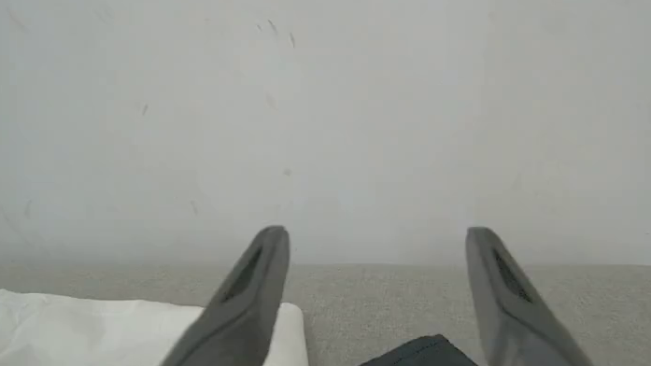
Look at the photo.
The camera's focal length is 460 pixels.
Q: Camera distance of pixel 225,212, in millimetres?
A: Approximately 597 millimetres.
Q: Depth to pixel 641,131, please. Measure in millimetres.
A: Approximately 465 millimetres.
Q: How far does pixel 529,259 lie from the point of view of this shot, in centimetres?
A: Approximately 56.0 centimetres.
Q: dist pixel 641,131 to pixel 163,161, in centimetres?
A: Approximately 54.7 centimetres.
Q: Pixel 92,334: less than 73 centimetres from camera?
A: Yes.
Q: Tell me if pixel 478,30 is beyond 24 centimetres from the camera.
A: Yes.
